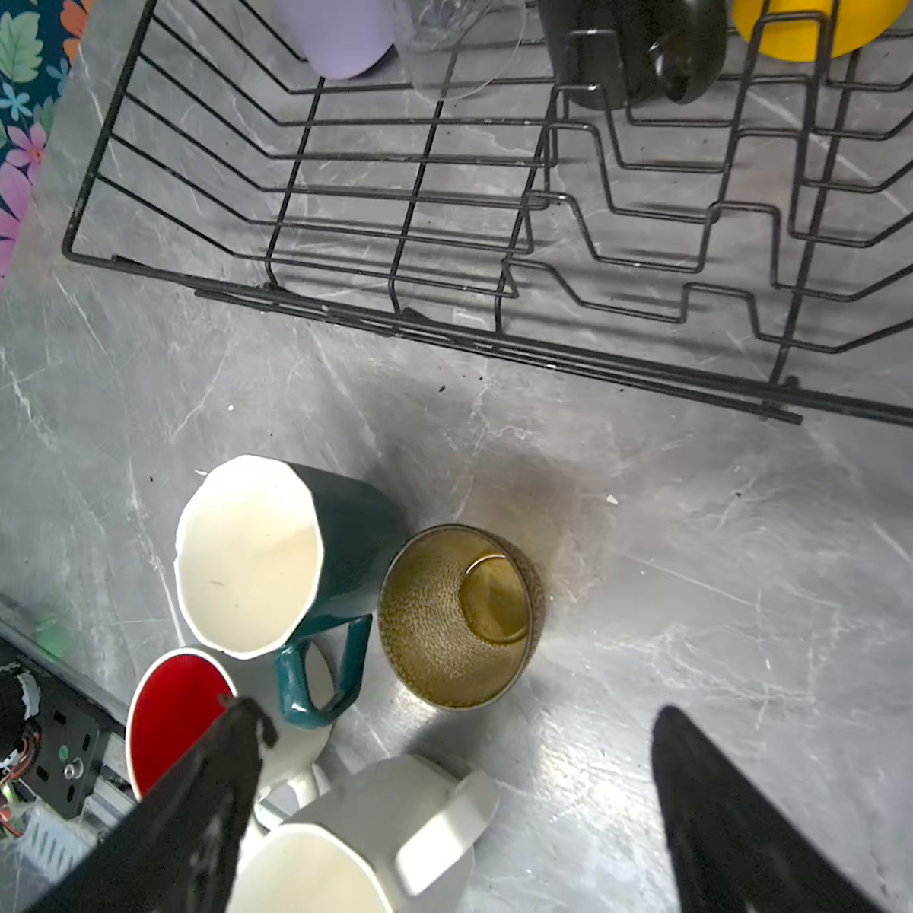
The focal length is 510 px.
Raising the minimum range of a depth filter until one of the dark green mug near <289, 537> or the white mug near <370, 850> is dropped, which goes first? the white mug
If the yellow mug near <791, 39> is struck on the side facing toward the glossy black mug near <639, 49>, which way does it get knocked from the camera's view, right or left? right
Dragging both straight at the camera, does the dark green mug near <289, 537> reach it after the white mug near <370, 850>? yes
If a cursor that belongs on the glossy black mug near <639, 49> sat on the white mug near <370, 850> instead, which way would it be off, right or left? left
If the yellow mug near <791, 39> rolls and bumps the white mug near <370, 850>, does the white mug near <370, 850> get pushed left or right as the camera sees it? left
